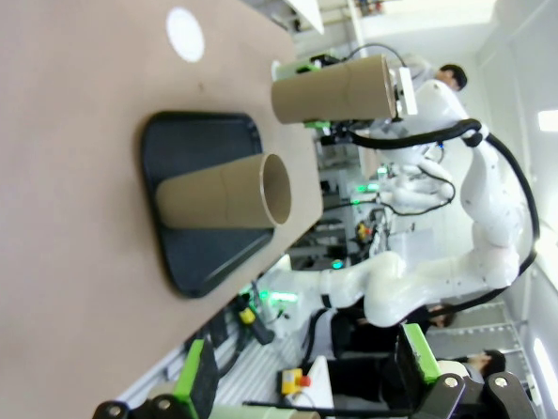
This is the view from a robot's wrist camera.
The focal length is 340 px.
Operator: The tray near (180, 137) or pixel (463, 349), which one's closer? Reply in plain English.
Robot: Should be the tray near (180, 137).
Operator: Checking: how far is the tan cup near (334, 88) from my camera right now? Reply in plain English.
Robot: It's 413 millimetres away.
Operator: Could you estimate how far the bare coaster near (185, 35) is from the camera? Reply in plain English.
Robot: Roughly 499 millimetres.
